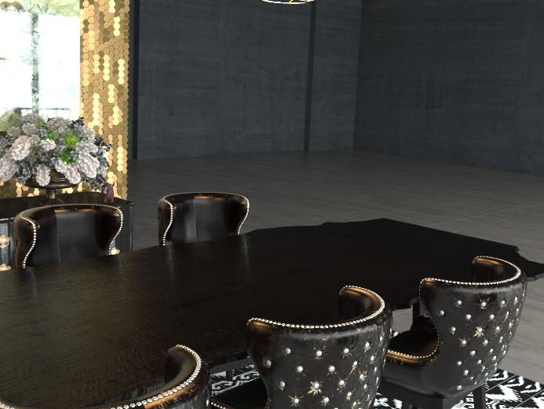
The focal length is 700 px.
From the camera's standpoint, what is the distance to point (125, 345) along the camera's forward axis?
212 centimetres

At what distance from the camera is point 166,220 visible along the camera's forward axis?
3509mm

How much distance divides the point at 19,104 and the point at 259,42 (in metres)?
10.8

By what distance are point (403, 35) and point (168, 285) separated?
15.0m

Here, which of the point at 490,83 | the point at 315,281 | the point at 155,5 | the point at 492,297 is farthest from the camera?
the point at 490,83

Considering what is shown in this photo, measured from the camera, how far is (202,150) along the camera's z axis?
48.6ft

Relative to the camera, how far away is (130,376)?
1915mm

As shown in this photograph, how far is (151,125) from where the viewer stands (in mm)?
13880

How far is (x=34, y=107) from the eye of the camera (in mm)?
5391

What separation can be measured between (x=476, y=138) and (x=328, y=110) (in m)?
3.80

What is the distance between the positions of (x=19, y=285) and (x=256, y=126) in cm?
1346

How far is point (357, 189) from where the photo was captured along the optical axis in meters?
11.3

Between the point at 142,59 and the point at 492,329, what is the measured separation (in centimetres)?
1207

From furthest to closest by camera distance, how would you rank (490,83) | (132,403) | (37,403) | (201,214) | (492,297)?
1. (490,83)
2. (201,214)
3. (492,297)
4. (37,403)
5. (132,403)

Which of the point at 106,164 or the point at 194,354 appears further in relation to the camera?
the point at 106,164

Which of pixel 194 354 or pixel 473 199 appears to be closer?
pixel 194 354

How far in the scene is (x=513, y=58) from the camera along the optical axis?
1451 centimetres

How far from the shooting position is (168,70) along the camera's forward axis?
13.9 m

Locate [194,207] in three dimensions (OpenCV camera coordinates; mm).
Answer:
(-414, 14, 3762)

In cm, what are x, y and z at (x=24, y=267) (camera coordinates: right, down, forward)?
(-105, 26, 305)

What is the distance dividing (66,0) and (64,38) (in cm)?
29

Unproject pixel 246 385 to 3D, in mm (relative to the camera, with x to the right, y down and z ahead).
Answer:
(-83, 589, 2301)

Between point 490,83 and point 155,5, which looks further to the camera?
point 490,83
